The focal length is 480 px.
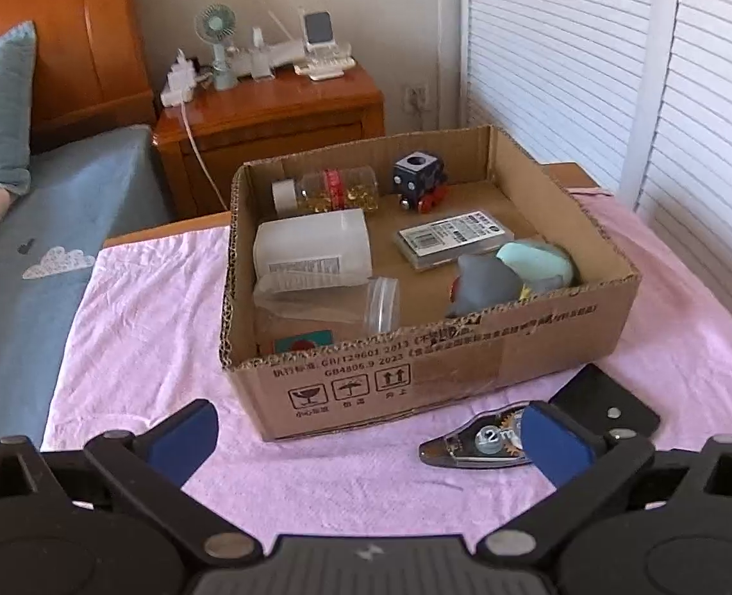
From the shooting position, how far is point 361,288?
0.348 m

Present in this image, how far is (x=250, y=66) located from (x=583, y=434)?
111.0 cm

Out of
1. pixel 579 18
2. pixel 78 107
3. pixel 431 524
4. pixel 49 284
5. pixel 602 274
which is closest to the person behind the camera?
pixel 431 524

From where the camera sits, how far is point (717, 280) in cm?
51.3

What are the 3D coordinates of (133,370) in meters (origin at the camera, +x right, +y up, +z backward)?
(-0.176, -0.056, -0.331)

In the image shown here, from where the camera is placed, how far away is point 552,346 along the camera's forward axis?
273 millimetres

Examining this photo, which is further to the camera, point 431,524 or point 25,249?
point 25,249

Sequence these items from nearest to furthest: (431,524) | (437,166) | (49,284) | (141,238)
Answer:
(431,524) → (437,166) → (141,238) → (49,284)

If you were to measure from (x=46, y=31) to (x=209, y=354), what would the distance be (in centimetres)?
98.2

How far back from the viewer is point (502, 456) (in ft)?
0.836

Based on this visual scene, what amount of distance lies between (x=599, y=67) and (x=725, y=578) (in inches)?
33.35

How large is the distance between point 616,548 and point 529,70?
3.468ft

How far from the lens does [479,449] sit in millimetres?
263

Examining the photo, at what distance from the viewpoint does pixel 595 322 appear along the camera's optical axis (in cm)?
26.8

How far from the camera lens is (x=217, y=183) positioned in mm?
928

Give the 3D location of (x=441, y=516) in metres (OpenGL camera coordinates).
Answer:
(0.041, -0.120, -0.241)

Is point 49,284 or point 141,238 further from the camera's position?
point 49,284

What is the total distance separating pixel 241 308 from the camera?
0.937 ft

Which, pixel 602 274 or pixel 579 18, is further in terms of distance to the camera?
pixel 579 18

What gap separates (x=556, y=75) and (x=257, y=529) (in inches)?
36.16

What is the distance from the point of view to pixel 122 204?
70.5cm

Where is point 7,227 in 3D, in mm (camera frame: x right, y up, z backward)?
(-638, 121, -669)

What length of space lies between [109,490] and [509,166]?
415 millimetres
